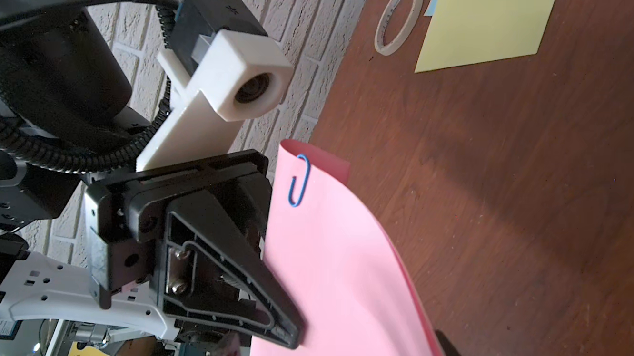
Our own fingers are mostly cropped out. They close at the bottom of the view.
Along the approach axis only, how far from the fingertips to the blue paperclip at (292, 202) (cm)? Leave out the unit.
5

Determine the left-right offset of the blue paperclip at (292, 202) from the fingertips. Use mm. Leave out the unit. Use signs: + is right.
-19

